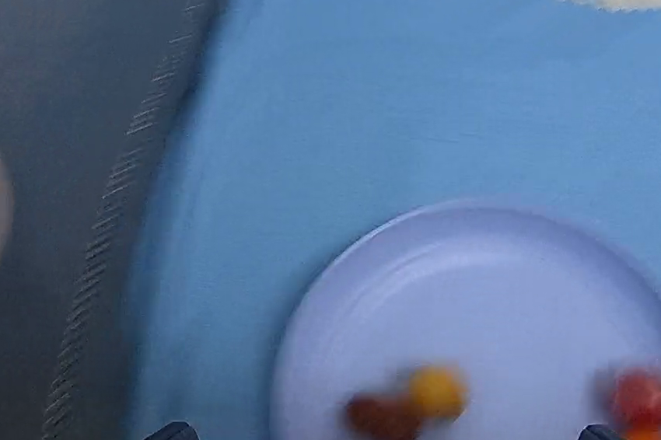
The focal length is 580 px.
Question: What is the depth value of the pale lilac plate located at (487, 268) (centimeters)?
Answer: ~28.9 centimeters

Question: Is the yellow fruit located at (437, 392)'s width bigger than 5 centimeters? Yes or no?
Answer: no

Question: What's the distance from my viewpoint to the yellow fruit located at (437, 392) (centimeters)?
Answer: ~24.4 centimeters

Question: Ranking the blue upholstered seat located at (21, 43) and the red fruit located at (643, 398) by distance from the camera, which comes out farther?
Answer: the red fruit

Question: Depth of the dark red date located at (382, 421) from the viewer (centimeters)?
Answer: ~24.2 centimeters

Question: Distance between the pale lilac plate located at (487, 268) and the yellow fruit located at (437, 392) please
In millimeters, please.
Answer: ~77 millimeters

